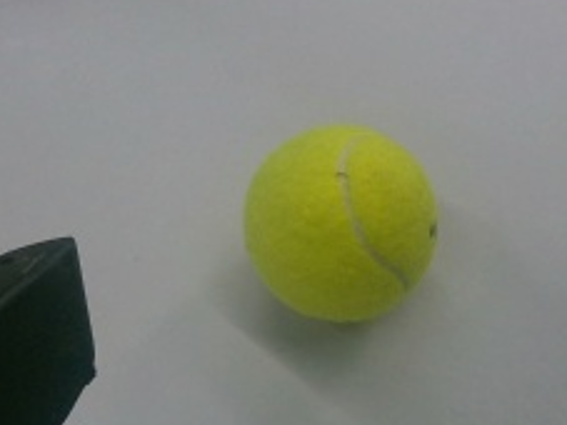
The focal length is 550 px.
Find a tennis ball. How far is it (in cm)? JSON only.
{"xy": [340, 223], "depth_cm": 15.6}
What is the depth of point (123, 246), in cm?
22.4
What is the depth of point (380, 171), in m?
0.161
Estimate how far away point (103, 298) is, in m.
0.210
